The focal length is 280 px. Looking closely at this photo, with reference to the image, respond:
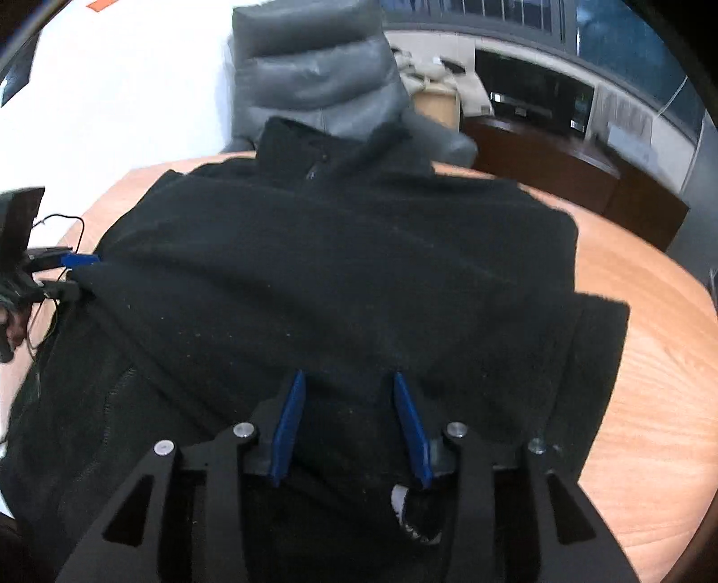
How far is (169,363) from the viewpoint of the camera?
0.396 feet

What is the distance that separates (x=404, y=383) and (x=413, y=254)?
82 mm

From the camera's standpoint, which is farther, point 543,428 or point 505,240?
point 505,240

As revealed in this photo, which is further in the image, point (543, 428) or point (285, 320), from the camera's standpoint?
point (285, 320)

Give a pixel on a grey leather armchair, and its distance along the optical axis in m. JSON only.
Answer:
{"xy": [314, 72], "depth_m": 0.649}

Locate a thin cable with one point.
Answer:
(69,217)

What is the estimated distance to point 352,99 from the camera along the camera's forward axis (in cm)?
72.5

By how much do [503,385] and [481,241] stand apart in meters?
0.095

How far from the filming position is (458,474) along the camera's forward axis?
0.189 ft

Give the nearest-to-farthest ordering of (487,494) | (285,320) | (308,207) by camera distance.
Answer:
(487,494) → (285,320) → (308,207)

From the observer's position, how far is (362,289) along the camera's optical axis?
14.2cm

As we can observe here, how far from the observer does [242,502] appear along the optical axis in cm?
4.7

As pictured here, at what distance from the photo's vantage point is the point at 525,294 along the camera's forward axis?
134mm

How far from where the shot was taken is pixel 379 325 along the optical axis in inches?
5.08

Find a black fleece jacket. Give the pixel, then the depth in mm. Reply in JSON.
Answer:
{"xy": [341, 269], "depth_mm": 151}

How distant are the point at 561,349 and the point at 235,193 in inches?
10.06

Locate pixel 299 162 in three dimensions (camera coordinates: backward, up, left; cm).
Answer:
(-24.4, 13.8, 4.9)

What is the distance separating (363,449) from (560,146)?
116.8 centimetres

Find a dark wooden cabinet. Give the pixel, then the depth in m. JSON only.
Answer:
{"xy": [561, 148], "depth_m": 0.678}

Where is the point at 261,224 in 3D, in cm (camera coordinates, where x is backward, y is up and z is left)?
(-17.8, 5.3, 6.0)

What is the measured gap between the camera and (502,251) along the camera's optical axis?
15.5 centimetres
